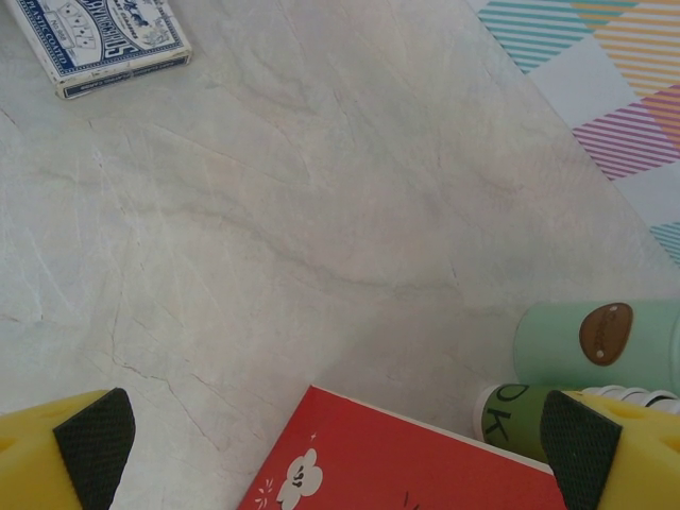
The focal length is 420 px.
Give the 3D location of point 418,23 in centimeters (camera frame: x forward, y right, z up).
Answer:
(40.9, 8.3, 23.0)

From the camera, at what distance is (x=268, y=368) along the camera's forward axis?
30.1cm

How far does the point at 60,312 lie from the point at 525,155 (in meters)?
0.450

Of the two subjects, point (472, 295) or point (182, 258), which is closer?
point (182, 258)

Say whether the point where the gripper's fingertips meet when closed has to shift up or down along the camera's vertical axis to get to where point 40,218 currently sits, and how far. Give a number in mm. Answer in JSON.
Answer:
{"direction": "up", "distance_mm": 58}

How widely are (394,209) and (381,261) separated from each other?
0.161 ft

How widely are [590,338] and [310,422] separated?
24.1cm

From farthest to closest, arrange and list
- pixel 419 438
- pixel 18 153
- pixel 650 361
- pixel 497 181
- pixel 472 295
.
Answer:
pixel 497 181
pixel 472 295
pixel 650 361
pixel 18 153
pixel 419 438

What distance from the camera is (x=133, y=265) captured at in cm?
27.2

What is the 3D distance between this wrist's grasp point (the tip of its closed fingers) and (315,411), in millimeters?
204

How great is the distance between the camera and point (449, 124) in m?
0.410

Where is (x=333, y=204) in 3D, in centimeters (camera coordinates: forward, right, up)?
(34.2, -0.1, 4.2)

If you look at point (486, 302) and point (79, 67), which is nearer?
point (79, 67)

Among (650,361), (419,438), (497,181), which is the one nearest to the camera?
(419,438)

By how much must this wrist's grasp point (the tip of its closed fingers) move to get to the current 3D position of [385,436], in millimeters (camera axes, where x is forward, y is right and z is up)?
(121, 26, -57)

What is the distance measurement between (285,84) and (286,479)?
0.947 ft

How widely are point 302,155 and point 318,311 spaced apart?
125 mm

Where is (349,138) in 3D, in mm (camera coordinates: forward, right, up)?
(357, 13, 101)

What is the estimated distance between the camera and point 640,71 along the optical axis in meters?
0.404

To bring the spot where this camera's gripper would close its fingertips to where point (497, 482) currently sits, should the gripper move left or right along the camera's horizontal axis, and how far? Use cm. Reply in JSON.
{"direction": "right", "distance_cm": 5.9}

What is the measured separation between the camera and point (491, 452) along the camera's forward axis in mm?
161

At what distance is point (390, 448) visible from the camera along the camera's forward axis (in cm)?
20.5

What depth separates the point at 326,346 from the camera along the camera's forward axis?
1.061 feet

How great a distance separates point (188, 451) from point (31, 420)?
223mm

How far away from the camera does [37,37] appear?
24.8cm

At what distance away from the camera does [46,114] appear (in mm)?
261
